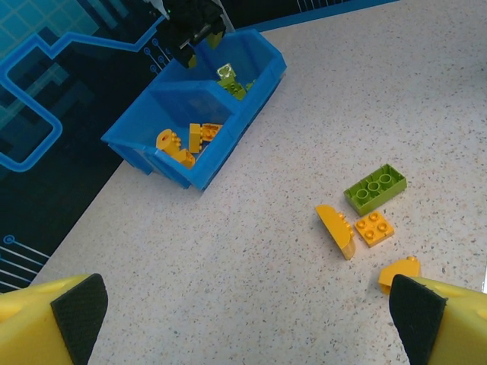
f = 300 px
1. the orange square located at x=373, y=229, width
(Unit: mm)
~32mm.
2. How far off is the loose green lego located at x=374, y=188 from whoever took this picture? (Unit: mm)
~355mm.
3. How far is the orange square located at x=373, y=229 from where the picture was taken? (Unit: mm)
~331mm.
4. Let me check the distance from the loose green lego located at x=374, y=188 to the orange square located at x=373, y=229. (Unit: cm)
~5.3cm.
